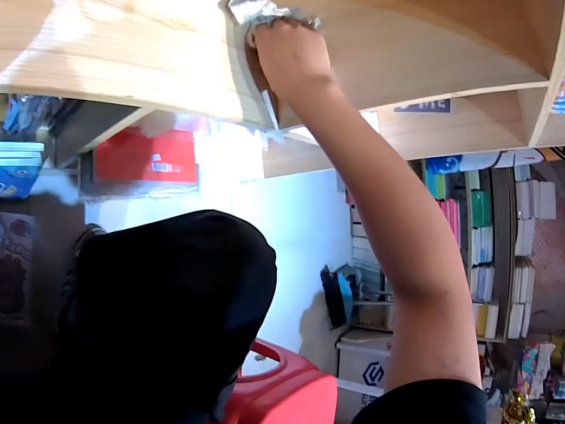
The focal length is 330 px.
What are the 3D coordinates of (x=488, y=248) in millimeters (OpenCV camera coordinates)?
(952, 147, 1302)

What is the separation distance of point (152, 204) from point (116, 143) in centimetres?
30.5

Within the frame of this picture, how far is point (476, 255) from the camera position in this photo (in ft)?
4.31

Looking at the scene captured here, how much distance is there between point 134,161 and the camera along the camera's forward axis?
532 millimetres

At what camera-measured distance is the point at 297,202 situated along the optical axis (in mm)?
1386

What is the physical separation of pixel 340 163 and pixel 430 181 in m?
1.23

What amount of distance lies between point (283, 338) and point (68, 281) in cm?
87.1

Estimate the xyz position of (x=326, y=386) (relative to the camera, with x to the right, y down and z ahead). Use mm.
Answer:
(100, 332, 585)

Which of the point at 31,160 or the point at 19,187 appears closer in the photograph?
the point at 31,160

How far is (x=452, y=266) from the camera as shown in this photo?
29.5 centimetres

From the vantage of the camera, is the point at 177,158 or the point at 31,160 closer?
the point at 31,160

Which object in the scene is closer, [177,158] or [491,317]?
[177,158]

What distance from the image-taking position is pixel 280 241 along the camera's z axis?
4.215 ft

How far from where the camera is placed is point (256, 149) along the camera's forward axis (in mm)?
1210

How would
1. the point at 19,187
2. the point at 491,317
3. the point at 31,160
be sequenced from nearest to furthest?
1. the point at 31,160
2. the point at 19,187
3. the point at 491,317

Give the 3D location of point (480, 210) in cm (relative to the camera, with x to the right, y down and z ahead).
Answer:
(90.6, -1.8, 131.3)

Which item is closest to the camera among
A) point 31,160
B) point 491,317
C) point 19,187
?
point 31,160

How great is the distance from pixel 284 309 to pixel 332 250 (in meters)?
0.40

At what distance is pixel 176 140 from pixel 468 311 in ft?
1.75

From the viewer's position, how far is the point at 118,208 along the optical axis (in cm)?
72.0

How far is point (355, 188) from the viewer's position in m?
0.33

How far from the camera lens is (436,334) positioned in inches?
10.14

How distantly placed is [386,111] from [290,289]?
796 mm
